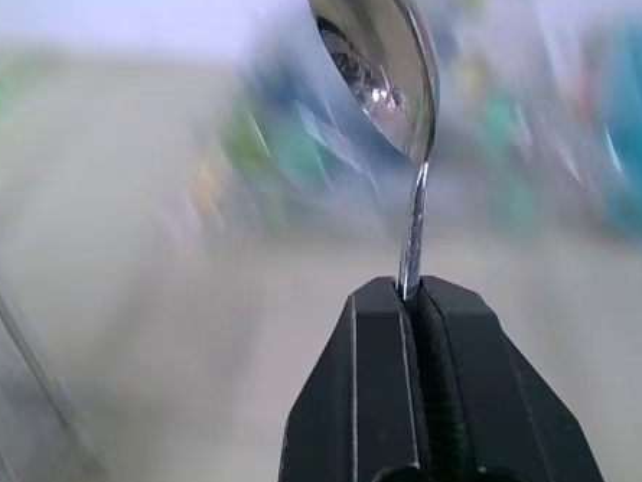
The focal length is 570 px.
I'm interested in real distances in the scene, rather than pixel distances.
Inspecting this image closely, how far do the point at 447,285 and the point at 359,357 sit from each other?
0.02 m

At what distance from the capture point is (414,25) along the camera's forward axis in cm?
10.2

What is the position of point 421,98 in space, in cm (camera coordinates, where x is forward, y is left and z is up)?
(10.6, -1.9, 2.6)

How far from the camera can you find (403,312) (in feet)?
0.26

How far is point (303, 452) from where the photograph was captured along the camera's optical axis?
0.06 meters

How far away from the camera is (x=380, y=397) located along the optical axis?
0.06 metres

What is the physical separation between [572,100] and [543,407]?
356 mm

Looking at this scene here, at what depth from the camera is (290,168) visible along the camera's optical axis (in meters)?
0.34

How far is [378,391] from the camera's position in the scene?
0.07 metres

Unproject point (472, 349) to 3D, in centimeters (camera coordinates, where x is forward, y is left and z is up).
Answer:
(6.8, -1.8, -1.3)

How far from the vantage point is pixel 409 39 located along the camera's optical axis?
0.339ft

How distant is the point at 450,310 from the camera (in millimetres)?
74

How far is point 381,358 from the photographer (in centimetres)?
7.0

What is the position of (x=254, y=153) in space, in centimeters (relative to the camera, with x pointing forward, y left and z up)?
(34.1, 3.9, 5.2)
